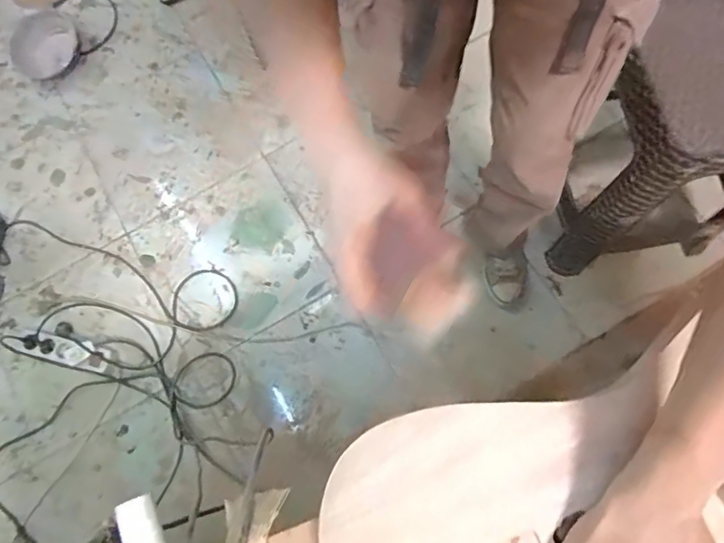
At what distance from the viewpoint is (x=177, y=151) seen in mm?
1284

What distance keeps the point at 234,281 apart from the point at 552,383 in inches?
29.41

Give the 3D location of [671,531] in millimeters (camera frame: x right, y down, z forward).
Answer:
(191, 161, 324)

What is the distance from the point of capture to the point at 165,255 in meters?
1.22

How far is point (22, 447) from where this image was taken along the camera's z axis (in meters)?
1.07

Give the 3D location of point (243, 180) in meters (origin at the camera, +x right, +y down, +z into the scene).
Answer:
(-0.299, -0.229, 1.262)

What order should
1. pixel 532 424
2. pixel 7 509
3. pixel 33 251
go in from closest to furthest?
pixel 532 424 < pixel 7 509 < pixel 33 251

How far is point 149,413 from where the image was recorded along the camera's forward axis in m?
1.09

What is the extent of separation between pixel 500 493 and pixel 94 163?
128.0 centimetres

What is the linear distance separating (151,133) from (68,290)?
451 mm

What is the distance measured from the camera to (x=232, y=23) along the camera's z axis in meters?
1.38

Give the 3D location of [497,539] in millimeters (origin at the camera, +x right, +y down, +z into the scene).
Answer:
(97, 193, 371)

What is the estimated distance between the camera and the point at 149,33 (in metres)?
1.40

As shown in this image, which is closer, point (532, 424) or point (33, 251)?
point (532, 424)

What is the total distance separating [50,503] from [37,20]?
4.059ft

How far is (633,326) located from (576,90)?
647 millimetres

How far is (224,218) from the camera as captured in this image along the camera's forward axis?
48.75 inches

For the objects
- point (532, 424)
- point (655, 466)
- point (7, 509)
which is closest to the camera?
point (655, 466)

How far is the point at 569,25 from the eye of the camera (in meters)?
0.56

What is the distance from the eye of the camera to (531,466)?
0.38 metres

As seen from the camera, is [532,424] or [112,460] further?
[112,460]

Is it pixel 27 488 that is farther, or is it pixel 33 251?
pixel 33 251

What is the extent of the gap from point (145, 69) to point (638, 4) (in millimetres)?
1230
